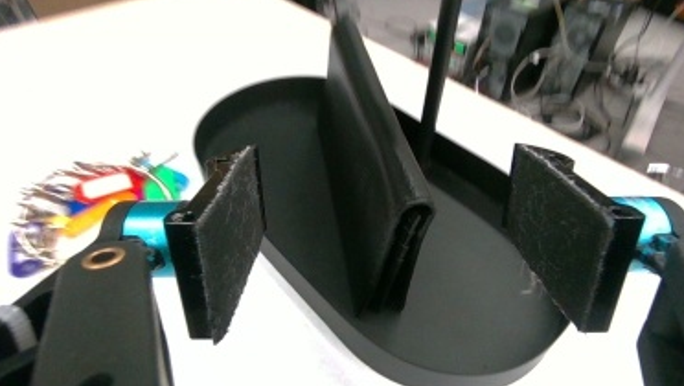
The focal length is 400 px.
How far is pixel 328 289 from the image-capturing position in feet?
0.784

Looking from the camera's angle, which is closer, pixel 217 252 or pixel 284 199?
pixel 217 252

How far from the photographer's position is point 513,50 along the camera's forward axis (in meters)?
1.363

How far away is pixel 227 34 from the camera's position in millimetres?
493

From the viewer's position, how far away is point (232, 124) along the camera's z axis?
35.1cm

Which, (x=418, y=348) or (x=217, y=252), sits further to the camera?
(x=418, y=348)

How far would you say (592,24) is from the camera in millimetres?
1316

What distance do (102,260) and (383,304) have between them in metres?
0.174

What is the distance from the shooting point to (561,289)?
0.085 meters

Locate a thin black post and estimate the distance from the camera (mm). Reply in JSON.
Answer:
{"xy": [442, 57], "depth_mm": 248}

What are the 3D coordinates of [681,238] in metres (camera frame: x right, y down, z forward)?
(0.059, 0.008, 0.068)

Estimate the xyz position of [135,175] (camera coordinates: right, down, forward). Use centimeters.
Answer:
(-15.0, -1.3, 29.4)

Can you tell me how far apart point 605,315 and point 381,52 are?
0.460 metres

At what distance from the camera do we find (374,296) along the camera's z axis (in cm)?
22.1

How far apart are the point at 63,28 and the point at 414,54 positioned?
5.044 feet

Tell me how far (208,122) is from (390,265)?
203 millimetres

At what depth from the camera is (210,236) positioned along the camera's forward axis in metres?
0.077

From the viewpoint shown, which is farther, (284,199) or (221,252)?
(284,199)
